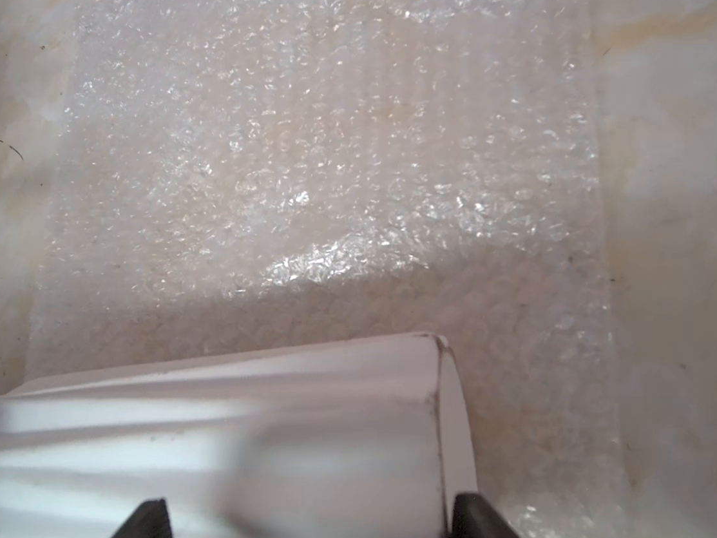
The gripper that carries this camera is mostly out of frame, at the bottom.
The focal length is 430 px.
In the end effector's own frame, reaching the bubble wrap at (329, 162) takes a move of 0 inches to the right, 2 inches up and 6 inches forward.
